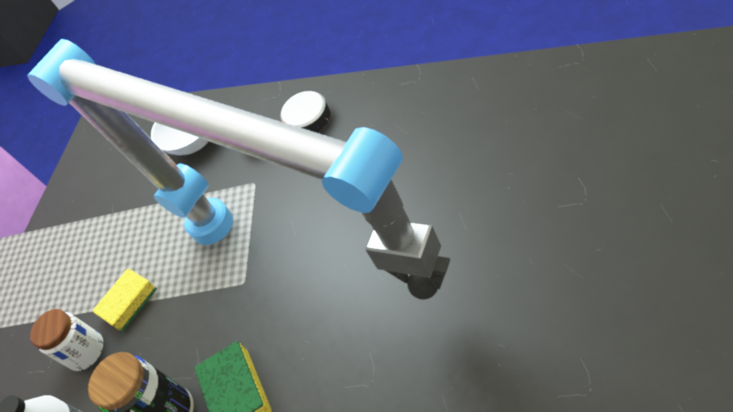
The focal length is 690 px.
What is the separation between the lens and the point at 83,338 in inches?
41.09

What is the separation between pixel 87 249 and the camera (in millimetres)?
1227

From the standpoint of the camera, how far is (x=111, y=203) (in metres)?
1.279

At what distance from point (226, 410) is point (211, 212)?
1.098ft

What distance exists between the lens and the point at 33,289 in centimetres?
121.3

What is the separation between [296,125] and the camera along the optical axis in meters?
1.191

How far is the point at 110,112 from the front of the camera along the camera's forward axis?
940 millimetres

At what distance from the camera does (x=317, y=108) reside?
1.197 meters

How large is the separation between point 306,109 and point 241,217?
0.219 metres

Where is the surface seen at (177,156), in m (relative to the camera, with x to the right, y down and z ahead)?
(-0.354, -0.093, 1.295)

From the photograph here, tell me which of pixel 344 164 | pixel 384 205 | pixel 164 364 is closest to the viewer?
pixel 344 164

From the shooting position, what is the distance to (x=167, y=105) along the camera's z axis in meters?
0.785

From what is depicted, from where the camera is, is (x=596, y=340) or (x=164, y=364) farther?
(x=164, y=364)

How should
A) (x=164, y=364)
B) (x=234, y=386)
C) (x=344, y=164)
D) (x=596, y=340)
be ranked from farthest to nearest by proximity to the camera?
(x=164, y=364) → (x=234, y=386) → (x=596, y=340) → (x=344, y=164)

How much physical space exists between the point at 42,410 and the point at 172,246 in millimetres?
360

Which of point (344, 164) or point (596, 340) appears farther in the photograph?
point (596, 340)

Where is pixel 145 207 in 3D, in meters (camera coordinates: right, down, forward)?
(-0.398, 0.002, 1.243)

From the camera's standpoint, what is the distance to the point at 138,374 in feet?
2.851

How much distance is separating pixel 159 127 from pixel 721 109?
37.30 inches

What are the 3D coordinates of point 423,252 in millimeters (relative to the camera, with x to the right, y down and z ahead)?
(63, 51, 766)

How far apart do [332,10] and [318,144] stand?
80.80 inches

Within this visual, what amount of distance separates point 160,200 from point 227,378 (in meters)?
0.300

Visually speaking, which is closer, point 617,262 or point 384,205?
point 384,205
